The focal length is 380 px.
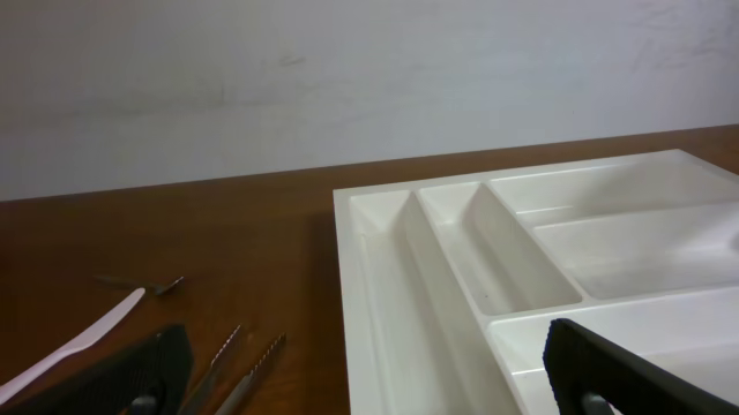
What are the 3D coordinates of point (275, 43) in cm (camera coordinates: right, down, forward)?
(-13.6, -23.6, 53.2)

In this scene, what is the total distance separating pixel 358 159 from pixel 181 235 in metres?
0.291

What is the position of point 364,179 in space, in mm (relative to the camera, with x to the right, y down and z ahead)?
(-10, -45, 574)

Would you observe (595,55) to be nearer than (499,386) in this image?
No

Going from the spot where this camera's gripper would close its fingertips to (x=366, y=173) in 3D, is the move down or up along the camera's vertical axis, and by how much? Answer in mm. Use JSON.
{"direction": "up", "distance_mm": 89}

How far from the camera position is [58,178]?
0.583 m

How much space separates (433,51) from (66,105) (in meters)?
0.542

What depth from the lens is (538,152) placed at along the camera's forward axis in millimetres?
613

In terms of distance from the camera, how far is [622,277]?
0.351 meters

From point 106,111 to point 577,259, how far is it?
2.135 ft

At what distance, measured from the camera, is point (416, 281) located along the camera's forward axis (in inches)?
14.44

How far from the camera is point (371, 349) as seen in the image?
9.52 inches

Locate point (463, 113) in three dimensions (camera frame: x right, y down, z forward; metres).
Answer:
(0.150, -0.155, 0.607)

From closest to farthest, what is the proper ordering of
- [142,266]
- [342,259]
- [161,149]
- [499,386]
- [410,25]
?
[499,386] → [342,259] → [142,266] → [410,25] → [161,149]

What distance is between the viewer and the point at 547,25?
55.9 cm

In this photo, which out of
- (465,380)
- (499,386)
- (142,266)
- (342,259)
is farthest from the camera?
(142,266)

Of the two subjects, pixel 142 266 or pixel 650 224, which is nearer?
pixel 650 224

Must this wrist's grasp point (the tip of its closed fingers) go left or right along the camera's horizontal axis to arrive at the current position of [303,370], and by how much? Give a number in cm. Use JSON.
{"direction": "left", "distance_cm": 5.1}

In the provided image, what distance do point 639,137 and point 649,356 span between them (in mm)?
499

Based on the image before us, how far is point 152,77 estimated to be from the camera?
53.3cm

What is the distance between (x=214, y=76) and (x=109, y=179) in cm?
24.5

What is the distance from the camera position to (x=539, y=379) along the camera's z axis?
265mm

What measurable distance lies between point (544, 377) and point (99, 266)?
464 mm

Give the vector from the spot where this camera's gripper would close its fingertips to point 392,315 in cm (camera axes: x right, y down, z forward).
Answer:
(1.9, 6.0, 23.6)

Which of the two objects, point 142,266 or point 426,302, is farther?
point 142,266

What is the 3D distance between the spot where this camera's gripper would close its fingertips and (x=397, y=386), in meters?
0.201

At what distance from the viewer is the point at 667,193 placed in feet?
1.494
